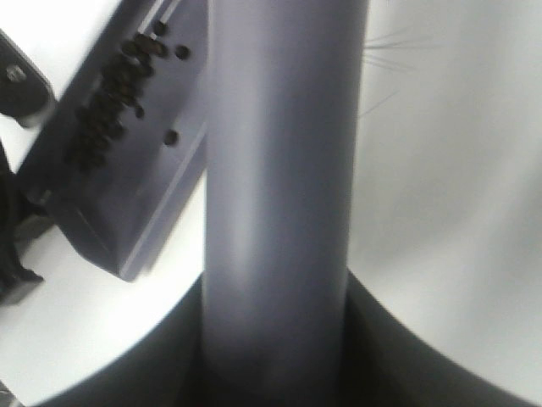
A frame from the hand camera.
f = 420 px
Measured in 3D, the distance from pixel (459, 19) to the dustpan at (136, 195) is 21.5 cm.
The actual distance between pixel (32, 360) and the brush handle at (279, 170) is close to 34.2 cm.
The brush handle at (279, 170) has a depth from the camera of 8.0 cm.
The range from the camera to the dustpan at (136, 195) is 28.3 cm.
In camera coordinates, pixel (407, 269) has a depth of 23.1 cm.
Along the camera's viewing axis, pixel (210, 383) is 8.9 cm out.
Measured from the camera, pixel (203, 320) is 8.8 cm away.
